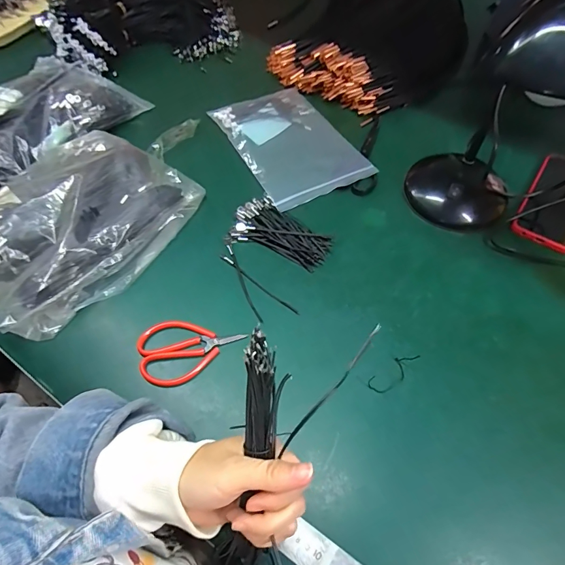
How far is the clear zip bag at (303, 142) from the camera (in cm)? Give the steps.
Edges: (209, 112), (376, 172)
Real size ≈ 26.3 cm
Size in pixels = √((376 - 209)² + (172 - 112)²) = 177 px
Focal length ≈ 380 px
Depth = focal length × real size / size in pixels = 380 × 26.3 / 177 = 56.5 cm
